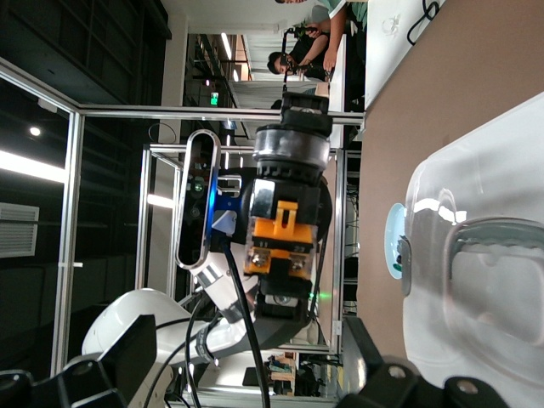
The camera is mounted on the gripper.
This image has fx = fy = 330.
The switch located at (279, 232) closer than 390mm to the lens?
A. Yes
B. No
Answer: A
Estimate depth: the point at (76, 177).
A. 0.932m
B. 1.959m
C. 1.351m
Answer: C
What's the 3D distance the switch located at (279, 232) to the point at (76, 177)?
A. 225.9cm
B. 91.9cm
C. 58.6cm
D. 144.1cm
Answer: D
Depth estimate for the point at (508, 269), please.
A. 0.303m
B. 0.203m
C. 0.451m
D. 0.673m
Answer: B
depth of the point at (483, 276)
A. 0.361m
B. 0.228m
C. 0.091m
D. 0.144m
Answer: B
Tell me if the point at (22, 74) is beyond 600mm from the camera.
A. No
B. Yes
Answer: B
